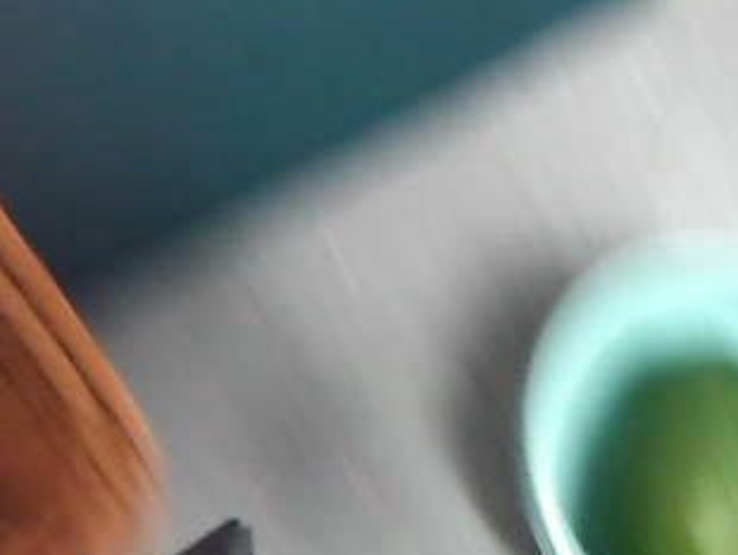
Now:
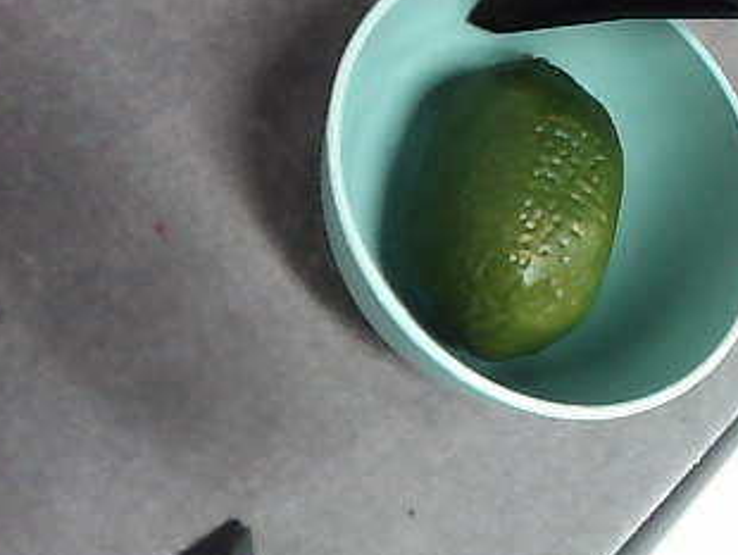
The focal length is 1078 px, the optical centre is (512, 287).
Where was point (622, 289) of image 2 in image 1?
out of view
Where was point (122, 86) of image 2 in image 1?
[349, 354]
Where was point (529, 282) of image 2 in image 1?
out of view
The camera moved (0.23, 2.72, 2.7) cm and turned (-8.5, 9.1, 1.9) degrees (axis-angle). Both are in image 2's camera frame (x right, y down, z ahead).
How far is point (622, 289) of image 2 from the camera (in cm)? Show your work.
In image 1: out of view, so can't triangulate
Depth by eye ≈ 30.6 cm
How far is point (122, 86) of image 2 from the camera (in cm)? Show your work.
In image 1: (349, 354)
Lens distortion: small
Without the rotation = (349, 354) rotated by (8.5, -9.1, -1.9) degrees = (167, 201)
Parallax in y = 201 - 86 = 115 px
Pixels from centre = 201 - 287 = -86 px
Depth = (focal length * move down - pixels from centre * move ahead) / parallax = (1078 * 2.72 - (-86) * 2.7) / 115 = (2932.16 - (-232.2)) / 115 = 3164.36 / 115 = 27.5 cm
